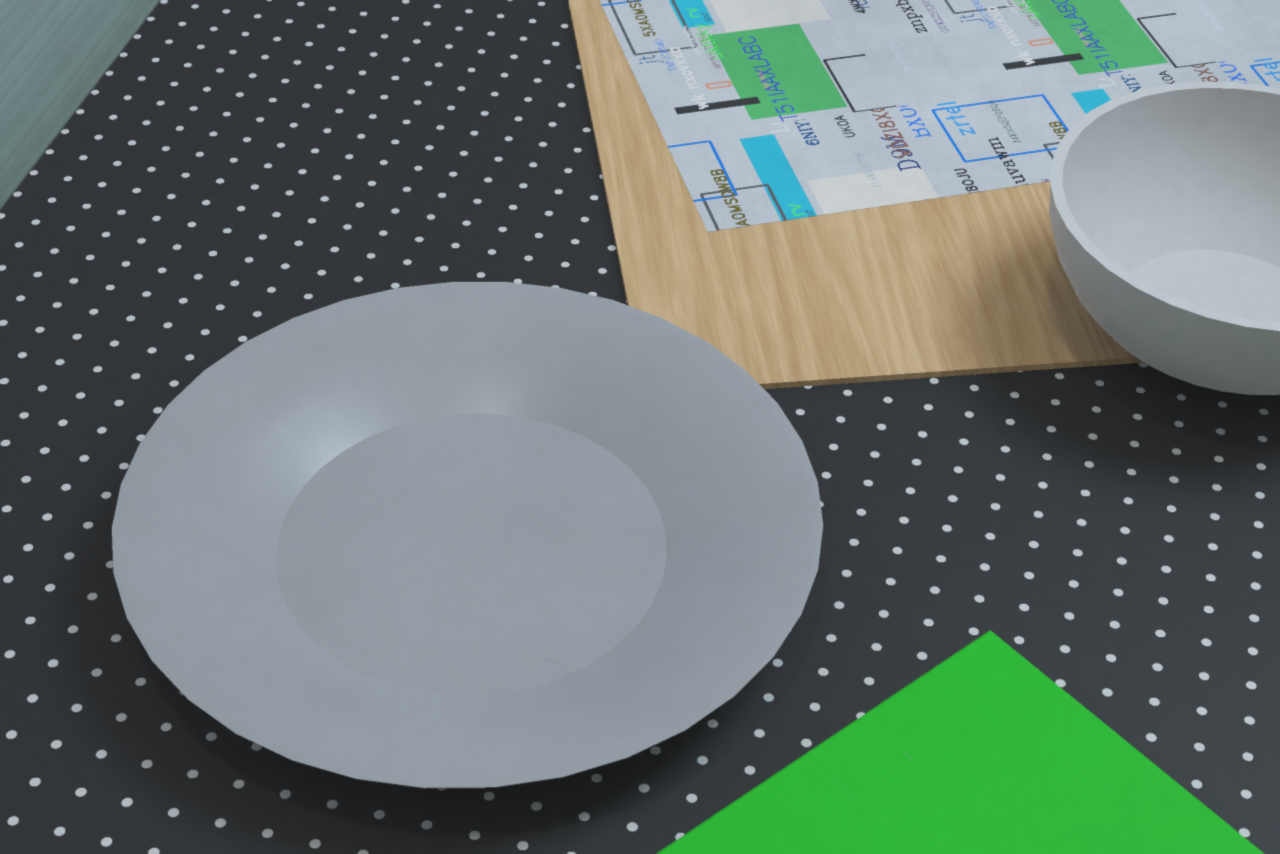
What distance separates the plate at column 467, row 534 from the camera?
about 19.7 inches
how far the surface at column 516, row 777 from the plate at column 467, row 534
about 3.3 inches
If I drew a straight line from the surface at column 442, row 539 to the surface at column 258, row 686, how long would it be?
about 2.5 inches
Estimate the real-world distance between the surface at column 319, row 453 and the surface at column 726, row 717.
about 4.8 inches
